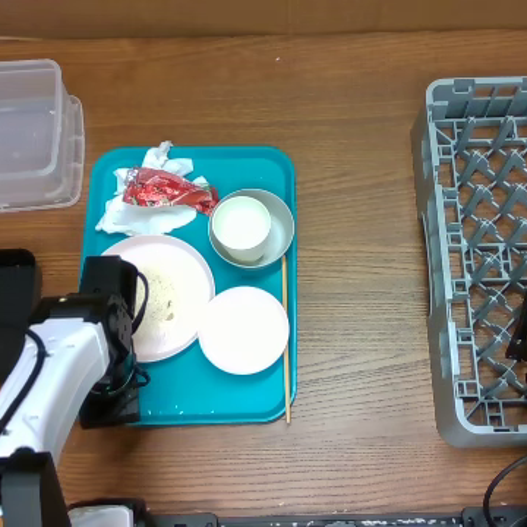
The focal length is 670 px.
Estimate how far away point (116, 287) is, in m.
0.70
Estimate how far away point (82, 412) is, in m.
0.75
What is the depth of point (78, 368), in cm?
55.6
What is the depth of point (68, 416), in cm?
52.7
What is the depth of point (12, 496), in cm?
42.1
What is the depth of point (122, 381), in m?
0.74
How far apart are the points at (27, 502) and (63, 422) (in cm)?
10.0
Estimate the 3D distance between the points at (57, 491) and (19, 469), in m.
0.03
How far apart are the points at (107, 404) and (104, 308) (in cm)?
19.8
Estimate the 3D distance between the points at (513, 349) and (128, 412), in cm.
43.7
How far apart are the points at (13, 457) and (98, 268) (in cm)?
30.1
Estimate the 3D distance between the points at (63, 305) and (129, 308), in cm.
10.8
